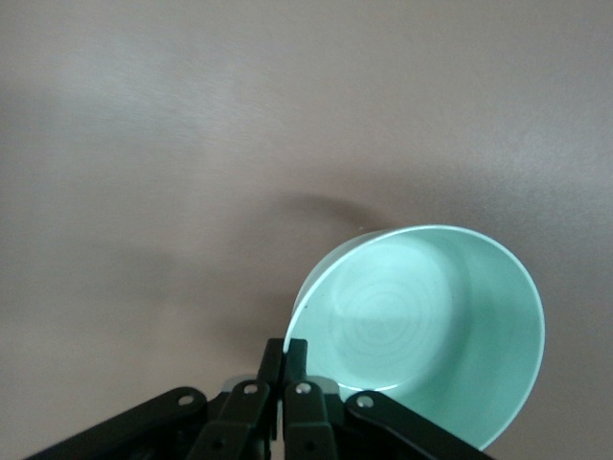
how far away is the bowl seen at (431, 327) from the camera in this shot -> 202 mm
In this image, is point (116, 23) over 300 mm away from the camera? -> no
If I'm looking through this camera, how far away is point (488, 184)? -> 215 mm
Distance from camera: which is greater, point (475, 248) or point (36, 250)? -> point (36, 250)
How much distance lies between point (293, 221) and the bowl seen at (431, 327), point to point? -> 98 mm
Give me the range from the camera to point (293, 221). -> 222 mm
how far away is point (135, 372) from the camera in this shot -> 247 mm
